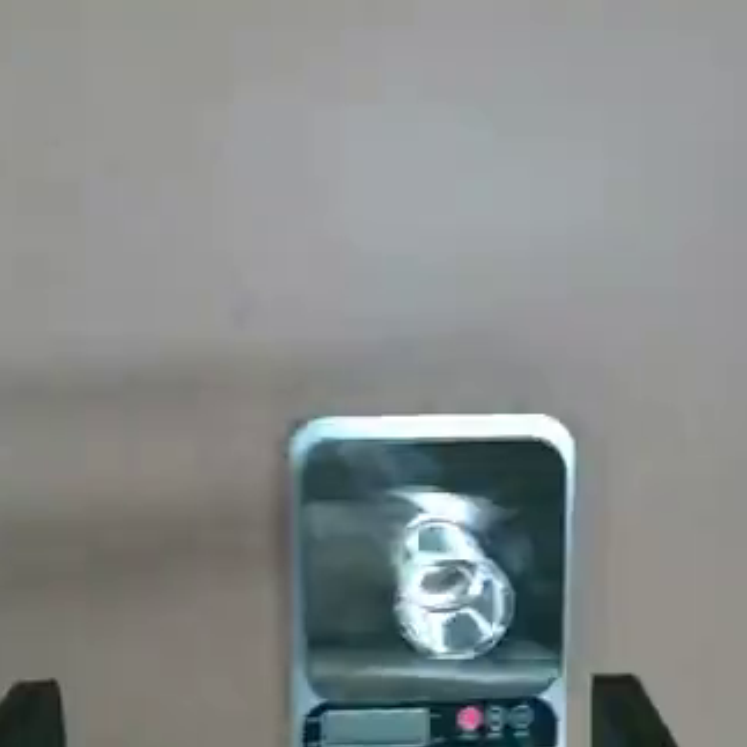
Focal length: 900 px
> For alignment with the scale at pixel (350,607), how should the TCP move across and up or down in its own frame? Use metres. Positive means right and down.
[-0.011, 0.108]
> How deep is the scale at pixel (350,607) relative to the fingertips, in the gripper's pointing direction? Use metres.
0.305
